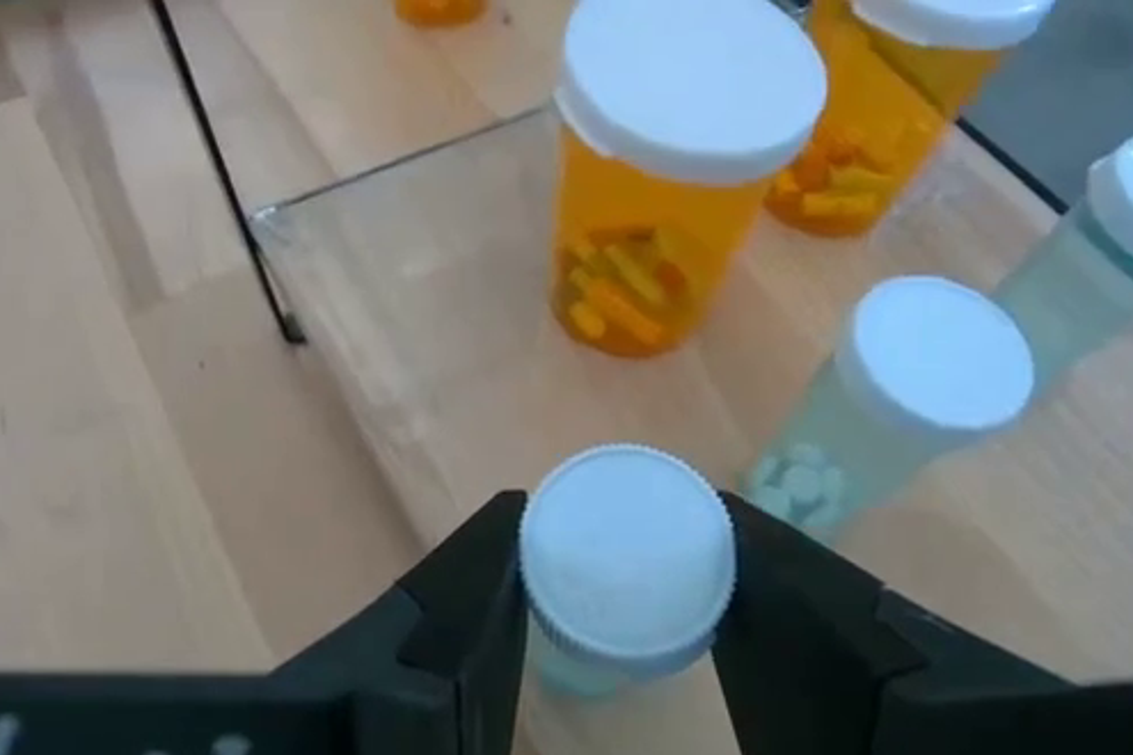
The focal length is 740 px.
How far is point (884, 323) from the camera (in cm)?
10.7
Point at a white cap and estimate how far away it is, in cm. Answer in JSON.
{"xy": [692, 88], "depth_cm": 11.9}
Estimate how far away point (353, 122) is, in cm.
26.5
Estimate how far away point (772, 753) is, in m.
0.080
